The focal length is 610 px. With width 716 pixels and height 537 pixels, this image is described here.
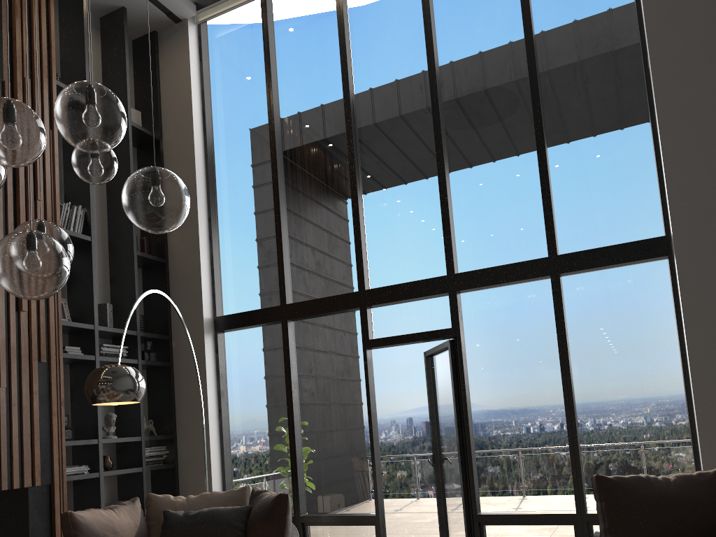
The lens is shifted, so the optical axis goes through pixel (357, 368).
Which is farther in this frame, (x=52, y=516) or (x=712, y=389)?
(x=52, y=516)

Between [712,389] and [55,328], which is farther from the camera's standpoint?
[55,328]

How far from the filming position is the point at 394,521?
8010mm

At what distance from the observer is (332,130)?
6.02 meters

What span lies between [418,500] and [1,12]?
8.10 metres

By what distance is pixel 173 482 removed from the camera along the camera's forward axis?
20.5ft

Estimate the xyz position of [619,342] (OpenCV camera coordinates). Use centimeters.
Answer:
(205, -20, 480)

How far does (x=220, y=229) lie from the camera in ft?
21.5

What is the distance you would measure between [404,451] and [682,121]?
788 inches

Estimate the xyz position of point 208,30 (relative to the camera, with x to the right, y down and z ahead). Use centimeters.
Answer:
(-165, -374, 677)

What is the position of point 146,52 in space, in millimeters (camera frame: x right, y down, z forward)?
(-2327, -3477, 6732)

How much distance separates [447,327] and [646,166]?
2.01 m

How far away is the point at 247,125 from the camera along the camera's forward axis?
647 centimetres

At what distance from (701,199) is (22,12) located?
18.1 feet

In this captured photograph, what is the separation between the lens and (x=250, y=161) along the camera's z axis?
253 inches

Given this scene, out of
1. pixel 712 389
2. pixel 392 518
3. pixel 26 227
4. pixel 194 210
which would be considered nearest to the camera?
pixel 26 227

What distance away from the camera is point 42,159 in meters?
5.02

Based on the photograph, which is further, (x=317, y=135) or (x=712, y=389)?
(x=317, y=135)

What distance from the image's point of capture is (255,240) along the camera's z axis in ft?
20.8

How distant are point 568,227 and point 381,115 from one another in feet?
6.92

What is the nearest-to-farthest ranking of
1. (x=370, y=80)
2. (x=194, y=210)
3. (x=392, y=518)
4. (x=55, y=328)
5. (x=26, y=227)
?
(x=26, y=227), (x=55, y=328), (x=370, y=80), (x=194, y=210), (x=392, y=518)

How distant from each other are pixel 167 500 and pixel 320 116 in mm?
3968

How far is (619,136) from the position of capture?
16.0 ft
